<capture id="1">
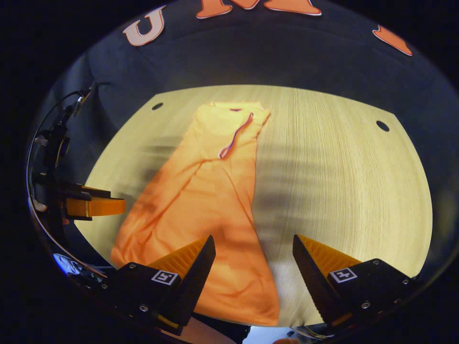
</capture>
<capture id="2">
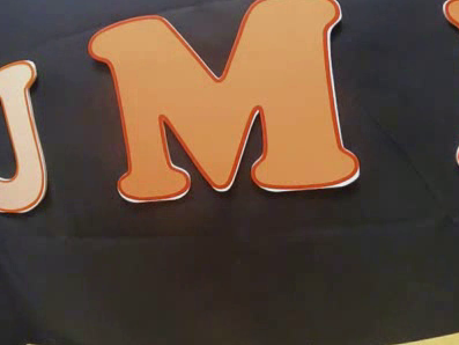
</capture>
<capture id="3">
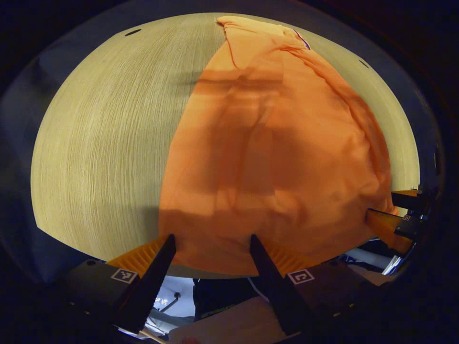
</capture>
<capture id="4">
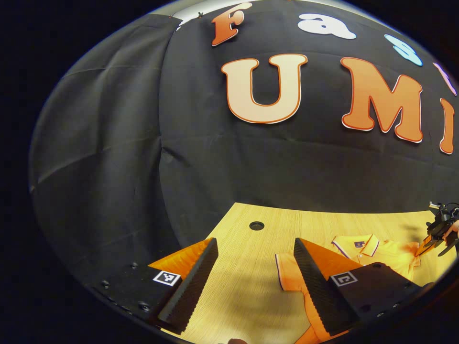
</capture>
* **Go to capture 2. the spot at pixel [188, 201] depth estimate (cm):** 55
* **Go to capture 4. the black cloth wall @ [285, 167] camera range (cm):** 55
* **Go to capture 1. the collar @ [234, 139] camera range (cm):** 31
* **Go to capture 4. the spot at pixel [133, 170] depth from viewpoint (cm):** 52
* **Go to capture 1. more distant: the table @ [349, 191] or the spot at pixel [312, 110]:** spot at pixel [312, 110]
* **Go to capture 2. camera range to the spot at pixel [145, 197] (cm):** 55
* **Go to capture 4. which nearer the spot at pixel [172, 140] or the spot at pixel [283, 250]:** spot at pixel [283, 250]
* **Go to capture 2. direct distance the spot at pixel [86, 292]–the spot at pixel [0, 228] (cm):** 22
